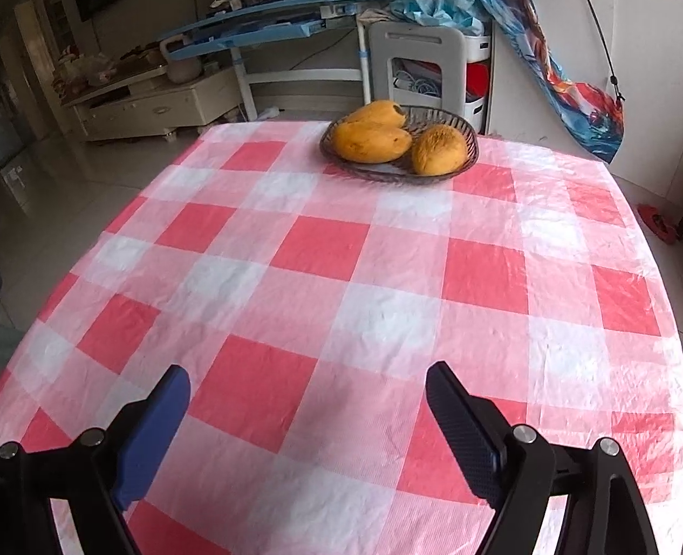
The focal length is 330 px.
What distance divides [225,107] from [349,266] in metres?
1.491

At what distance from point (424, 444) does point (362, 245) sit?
5.26 inches

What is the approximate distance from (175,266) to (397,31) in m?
1.034

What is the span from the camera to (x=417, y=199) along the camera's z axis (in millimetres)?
251

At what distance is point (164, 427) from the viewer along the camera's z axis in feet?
0.262

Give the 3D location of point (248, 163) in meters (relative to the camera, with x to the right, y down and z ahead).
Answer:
(-0.092, -0.116, 0.312)

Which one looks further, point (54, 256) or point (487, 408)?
point (54, 256)

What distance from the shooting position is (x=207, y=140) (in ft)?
1.159

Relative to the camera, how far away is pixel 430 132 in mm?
260

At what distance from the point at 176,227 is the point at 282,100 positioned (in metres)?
1.508

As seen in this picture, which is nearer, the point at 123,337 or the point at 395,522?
the point at 395,522

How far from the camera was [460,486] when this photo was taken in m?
0.119

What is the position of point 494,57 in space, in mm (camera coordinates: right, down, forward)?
(501, -681, 793)

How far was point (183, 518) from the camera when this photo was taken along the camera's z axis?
112 millimetres

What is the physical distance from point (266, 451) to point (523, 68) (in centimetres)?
113.7

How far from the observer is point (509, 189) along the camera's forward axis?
0.252m

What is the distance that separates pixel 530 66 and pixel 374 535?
3.622ft

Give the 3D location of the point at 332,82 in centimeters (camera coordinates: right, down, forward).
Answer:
(-2.1, -87.8, 131.7)

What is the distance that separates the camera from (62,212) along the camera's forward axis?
48.25 inches

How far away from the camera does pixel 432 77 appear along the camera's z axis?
0.912 m

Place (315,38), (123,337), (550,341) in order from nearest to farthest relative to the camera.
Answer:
(550,341), (123,337), (315,38)

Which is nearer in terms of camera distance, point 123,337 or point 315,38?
point 123,337

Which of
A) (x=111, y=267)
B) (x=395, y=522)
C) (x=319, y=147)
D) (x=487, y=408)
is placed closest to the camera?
(x=487, y=408)
